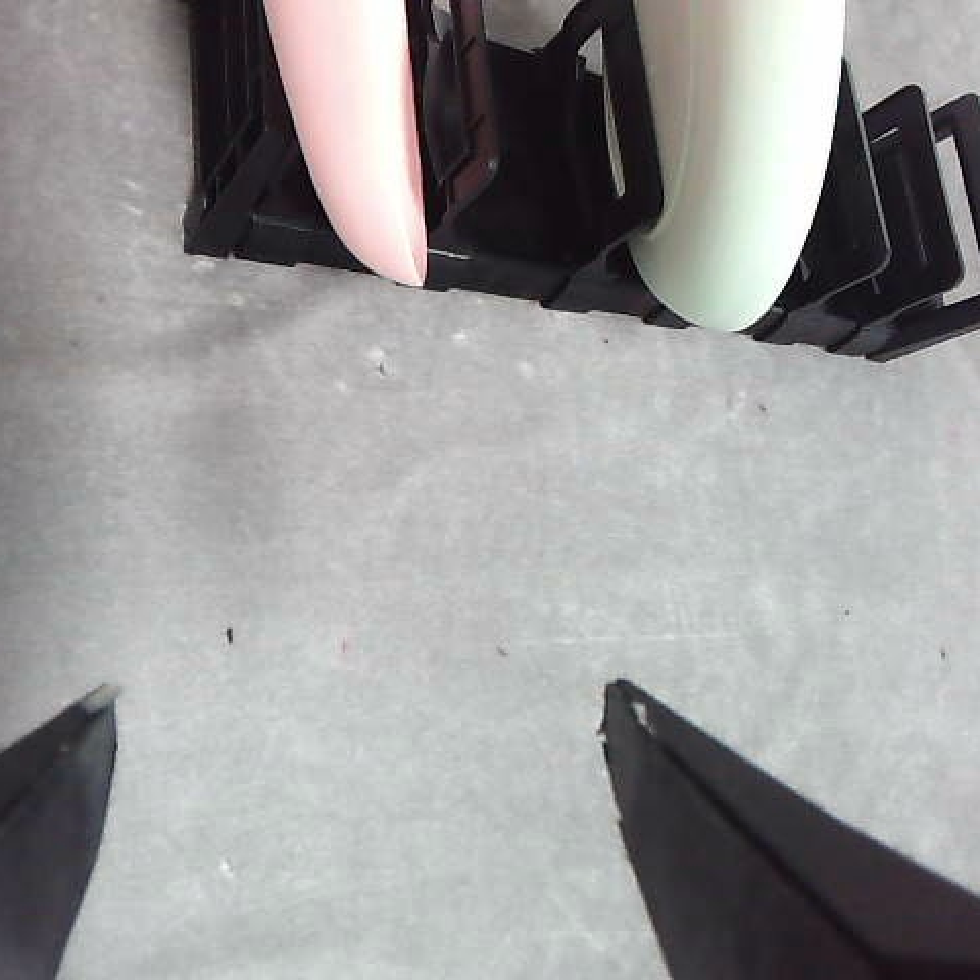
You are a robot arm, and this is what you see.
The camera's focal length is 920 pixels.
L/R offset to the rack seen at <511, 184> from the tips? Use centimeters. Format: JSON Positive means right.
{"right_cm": 6.2}
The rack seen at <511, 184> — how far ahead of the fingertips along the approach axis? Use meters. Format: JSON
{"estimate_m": 0.312}
